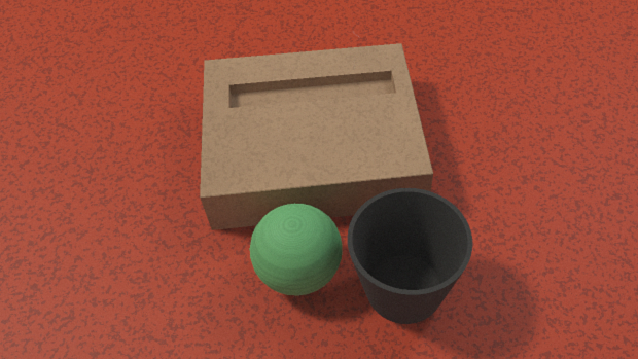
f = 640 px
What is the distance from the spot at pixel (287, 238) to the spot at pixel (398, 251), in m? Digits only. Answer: 0.08
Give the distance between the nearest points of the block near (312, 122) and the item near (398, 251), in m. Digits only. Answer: 0.03
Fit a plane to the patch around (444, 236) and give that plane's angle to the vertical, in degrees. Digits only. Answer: 10
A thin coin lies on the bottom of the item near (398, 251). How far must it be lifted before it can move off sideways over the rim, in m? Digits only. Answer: 0.06
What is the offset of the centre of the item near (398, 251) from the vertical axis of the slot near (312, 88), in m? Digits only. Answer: 0.16
